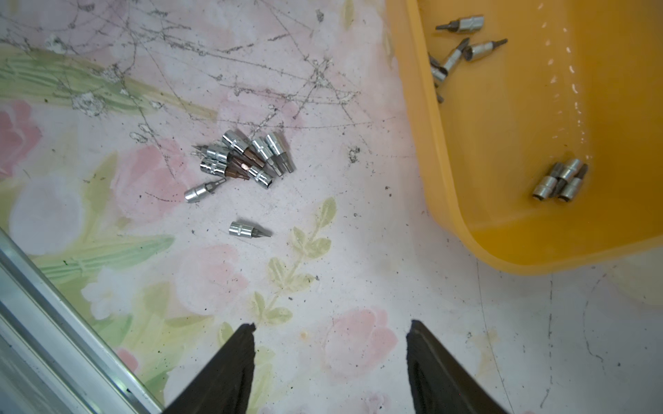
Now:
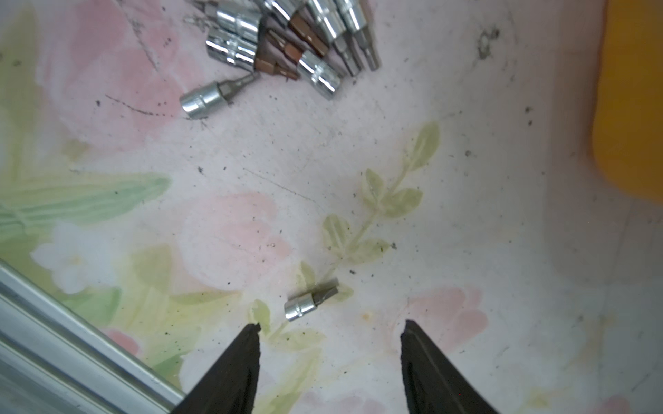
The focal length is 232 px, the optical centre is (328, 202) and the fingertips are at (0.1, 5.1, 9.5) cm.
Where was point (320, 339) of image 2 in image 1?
[271, 356]
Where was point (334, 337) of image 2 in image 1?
[281, 354]
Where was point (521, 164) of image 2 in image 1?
[391, 219]
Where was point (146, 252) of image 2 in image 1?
[153, 287]
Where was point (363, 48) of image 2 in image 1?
[283, 162]
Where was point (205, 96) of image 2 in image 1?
[198, 190]
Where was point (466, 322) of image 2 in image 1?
[380, 339]
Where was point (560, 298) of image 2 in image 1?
[448, 317]
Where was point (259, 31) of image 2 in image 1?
[227, 157]
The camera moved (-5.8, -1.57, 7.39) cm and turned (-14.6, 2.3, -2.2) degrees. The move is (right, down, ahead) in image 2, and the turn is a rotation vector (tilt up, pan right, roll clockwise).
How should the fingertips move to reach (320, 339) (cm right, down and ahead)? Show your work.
Same point in image 1: (271, 356)
Lens distortion: small
With the camera's turn undone = (271, 356) rotated by (14.6, -2.3, 2.2) degrees = (264, 281)
Disparity in y = 281 - 339 = -58 px
Pixels from centre = 281 - 202 = 79 px
Depth = (focal length · move down - pixels from centre · move ahead) / disparity = (232 · (-1.57) - 79 · 7.39) / (-58) = (-364.24 - 583.81) / (-58) = -948.05 / (-58) = 16.3 cm
Right of the camera ≈ -0.5 cm
Down from the camera ≈ 9.0 cm
From the fingertips = (right, down, depth) - fingertips = (-0.5, 9.0, 16.3) - (0.1, 5.1, 9.5) = (-0.6, 3.9, 6.8) cm
Between the fingers? no
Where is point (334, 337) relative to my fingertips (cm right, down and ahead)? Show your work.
Same point in image 1: (281, 354)
Lens distortion: small
With the camera's turn undone = (281, 354) rotated by (14.6, -2.3, 2.2) degrees = (273, 279)
Disparity in x = 273 - 334 = -61 px
Pixels from centre = 273 - 328 = -55 px
Depth = (focal length · move right - pixels from centre · move ahead) / disparity = (232 · (-5.8) - (-55) · 7.39) / (-61) = (-1345.6 - (-406.45)) / (-61) = -939.15 / (-61) = 15.4 cm
Right of the camera ≈ 0.4 cm
Down from the camera ≈ 8.3 cm
From the fingertips = (right, down, depth) - fingertips = (0.4, 8.3, 15.4) - (0.1, 5.1, 9.5) = (0.3, 3.2, 5.9) cm
Between the fingers? no
